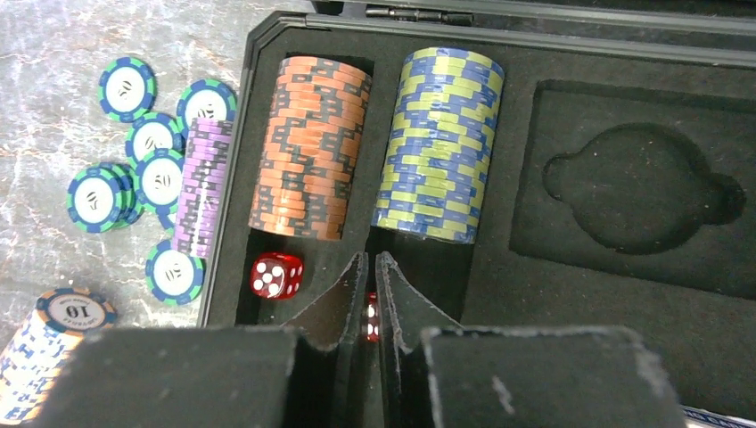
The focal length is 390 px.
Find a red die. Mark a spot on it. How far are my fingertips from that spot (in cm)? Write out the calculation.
Where the fingertips would meet: pixel (372, 258), depth ~ 15.0 cm
Red die: pixel (276, 267), depth ~ 16.6 cm
Forward = object depth - fingertip depth = 16.6 - 15.0 = 1.6 cm
Right of the fingertips ~ -4.1 cm
Down from the fingertips ~ 0.6 cm
Straight-line distance = sqrt(forward**2 + right**2 + down**2) = sqrt(1.6**2 + (-4.1)**2 + 0.6**2) = 4.4 cm
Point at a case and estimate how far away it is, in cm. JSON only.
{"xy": [628, 69], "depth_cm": 13.9}
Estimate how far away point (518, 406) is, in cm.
3.0
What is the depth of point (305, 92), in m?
0.143
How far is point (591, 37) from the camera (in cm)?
14.2
